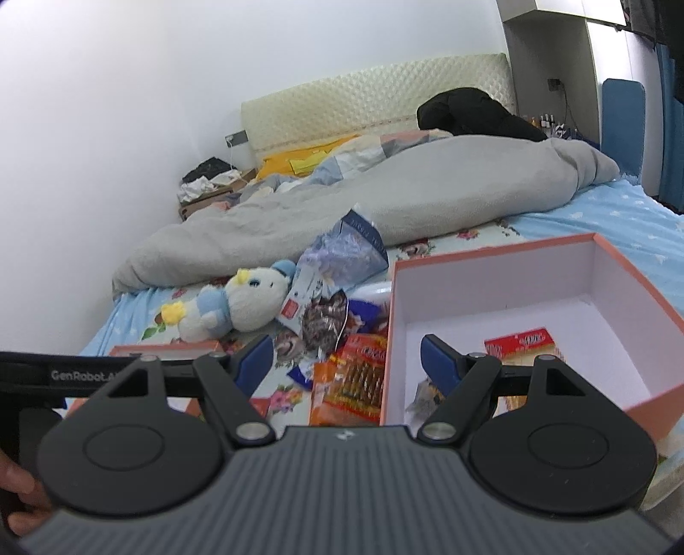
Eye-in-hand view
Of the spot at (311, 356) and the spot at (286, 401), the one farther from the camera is the spot at (311, 356).
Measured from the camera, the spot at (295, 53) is 1.7 meters away.
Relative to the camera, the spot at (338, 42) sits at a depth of 1.7 meters.
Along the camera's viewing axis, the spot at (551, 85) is 1.6 meters out.
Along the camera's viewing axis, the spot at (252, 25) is 1.7 meters out.
